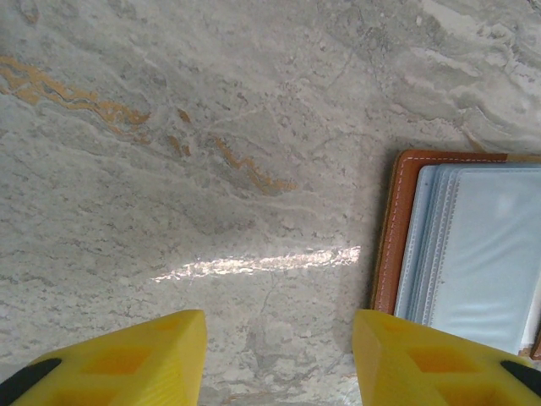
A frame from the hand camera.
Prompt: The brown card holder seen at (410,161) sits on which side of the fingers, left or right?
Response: right

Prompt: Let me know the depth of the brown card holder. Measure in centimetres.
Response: around 12.3 centimeters

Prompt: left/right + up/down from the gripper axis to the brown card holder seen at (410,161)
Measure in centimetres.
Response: 4.8 centimeters right, 3.3 centimeters up

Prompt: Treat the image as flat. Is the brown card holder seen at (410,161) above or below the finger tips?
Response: above

